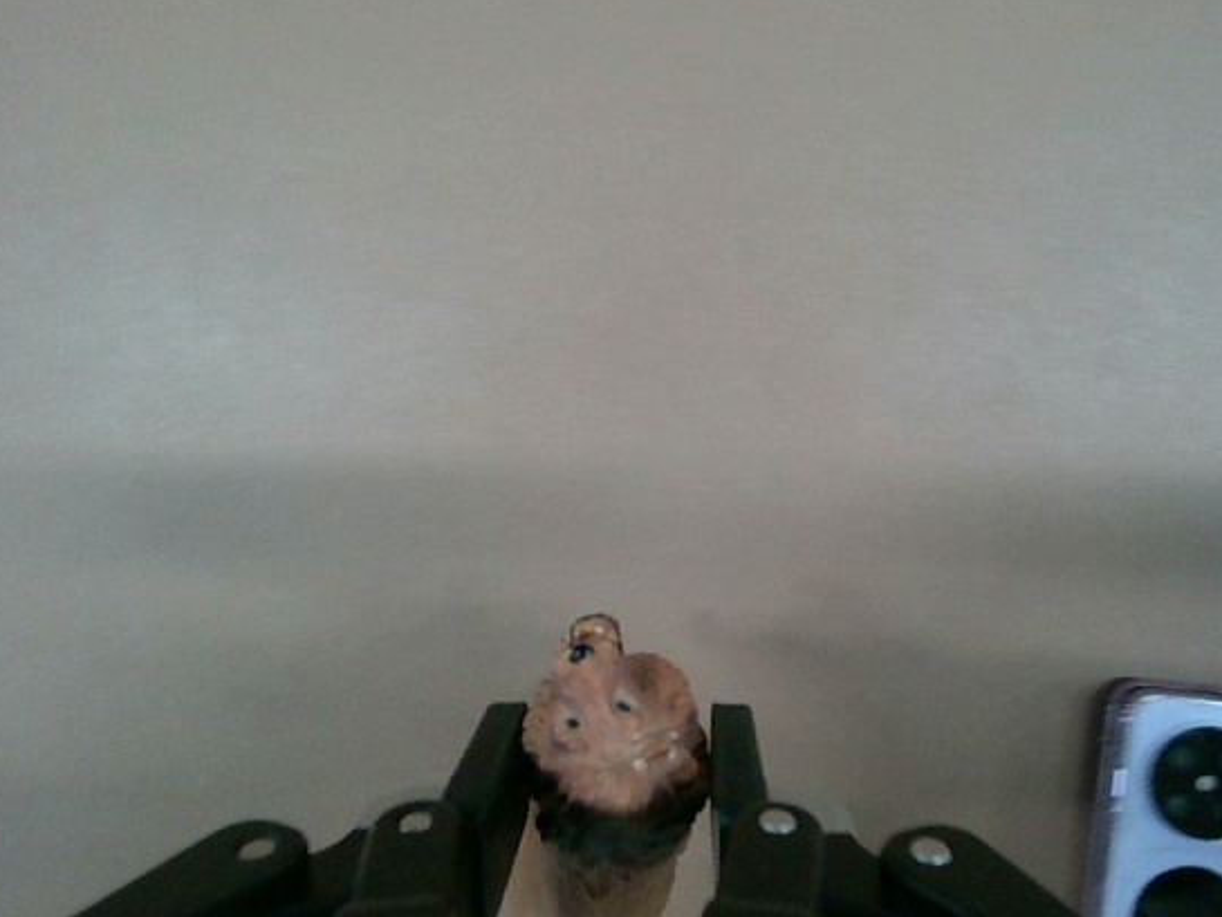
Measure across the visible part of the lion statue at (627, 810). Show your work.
Actual span: about 2.7 cm
Opposite edges: (533, 800), (695, 818)
Apparent span = sqrt((695 - 533)^2 + (818 - 800)^2) = 163 px
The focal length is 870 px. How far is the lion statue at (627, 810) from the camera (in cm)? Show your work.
Distance = focal length * actual span / apparent span = 870 * 2.7 / 163 = 14.4 cm
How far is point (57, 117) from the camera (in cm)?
26.9
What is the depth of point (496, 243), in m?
0.26
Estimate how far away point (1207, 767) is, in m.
0.24
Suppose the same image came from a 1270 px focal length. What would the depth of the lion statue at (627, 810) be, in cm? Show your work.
Distance = focal length * actual span / apparent span = 1270 * 2.7 / 163 = 21.0 cm
